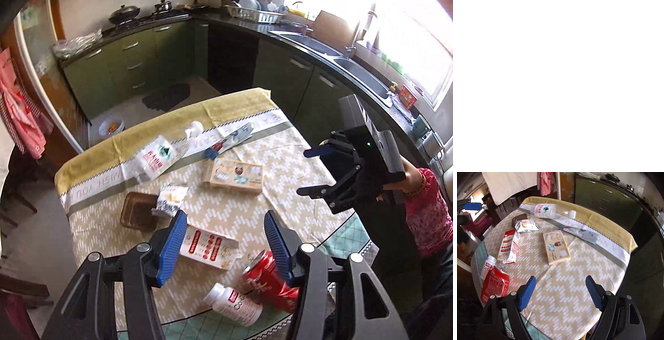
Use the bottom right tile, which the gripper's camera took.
**Of the two, the red-and-white carton located at (510, 246) and the snack wrapper located at (525, 225), which is closest to the camera?
1: the red-and-white carton
2: the snack wrapper**
1

**How wide is the beige box located at (556, 246), so I know how far to open the claw?
1: 3.3 inches
2: 2.2 inches**
2

**Guess how far the red soda can located at (494, 285) is from the lens.
1: 5.3 inches
2: 8.1 inches**
1

